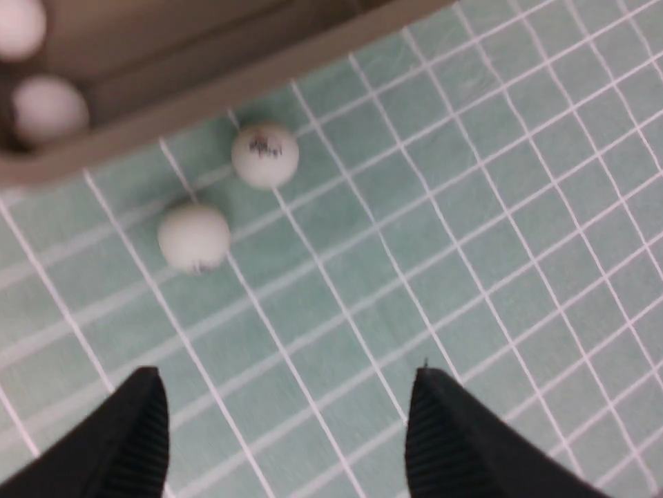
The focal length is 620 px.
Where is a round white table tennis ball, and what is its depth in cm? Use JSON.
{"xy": [264, 147], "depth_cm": 35.5}
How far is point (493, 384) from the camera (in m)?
0.417
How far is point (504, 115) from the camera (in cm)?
45.2
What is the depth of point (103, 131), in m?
0.278
